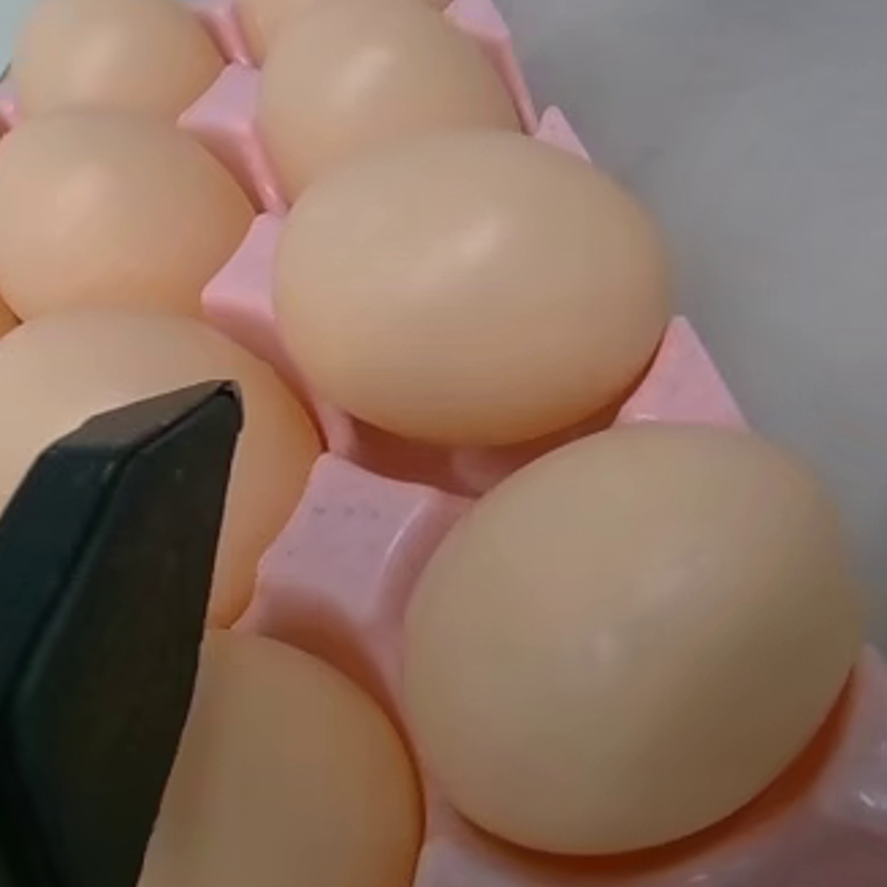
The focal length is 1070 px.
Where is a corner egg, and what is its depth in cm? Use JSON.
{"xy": [625, 636], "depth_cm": 8.8}
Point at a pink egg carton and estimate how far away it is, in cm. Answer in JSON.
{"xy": [877, 866], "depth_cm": 9.2}
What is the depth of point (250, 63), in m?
0.19
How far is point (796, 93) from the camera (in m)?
0.19
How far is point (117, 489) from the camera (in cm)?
7.4
